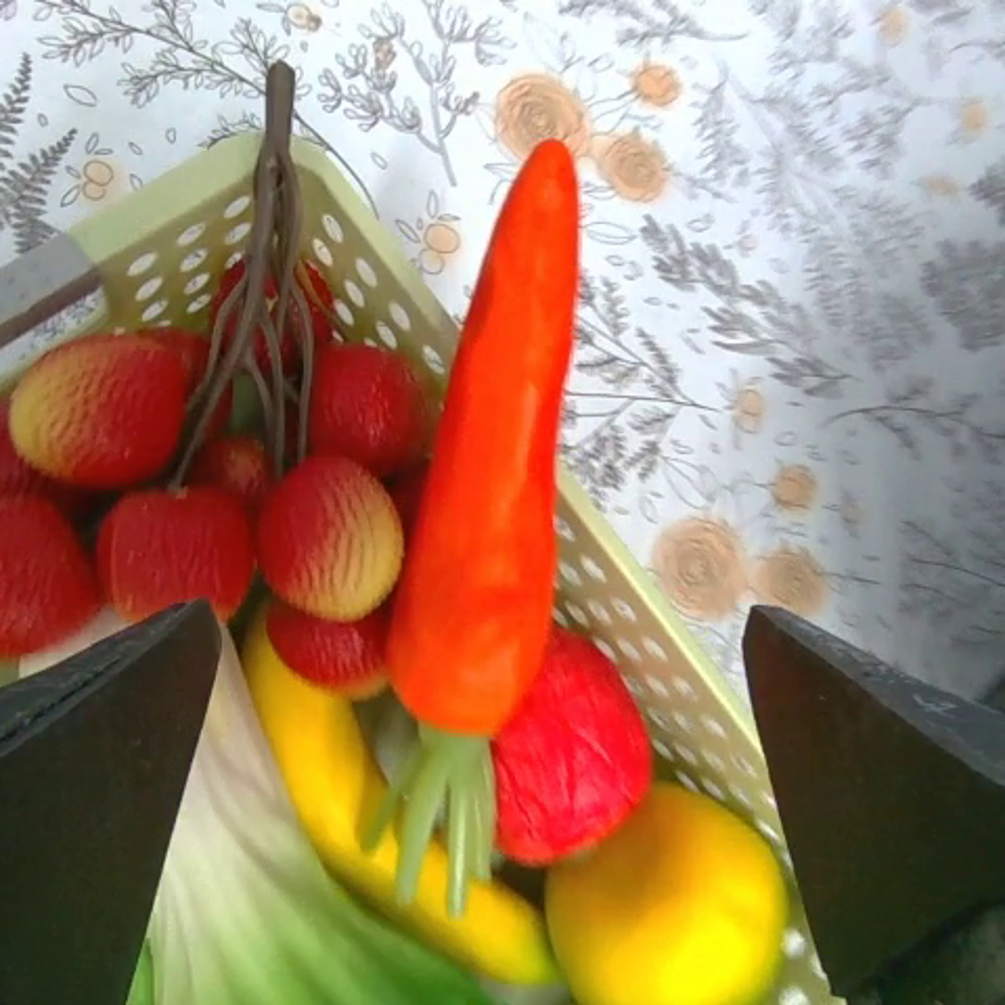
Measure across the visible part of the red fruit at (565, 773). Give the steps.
Physical size ≈ 6.1 cm
Opposite edges: (517, 861), (619, 676)
Size in the image = √((619 - 517)² + (861 - 676)²) = 211 px
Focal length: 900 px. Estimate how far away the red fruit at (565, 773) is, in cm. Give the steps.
Distance = focal length · physical size / size in the image = 900 · 6.1 / 211 = 26.0 cm
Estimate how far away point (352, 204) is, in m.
0.234
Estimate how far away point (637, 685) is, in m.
0.286
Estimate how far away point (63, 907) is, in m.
0.097
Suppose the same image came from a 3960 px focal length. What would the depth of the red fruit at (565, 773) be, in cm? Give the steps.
Distance = focal length · physical size / size in the image = 3960 · 6.1 / 211 = 114.5 cm
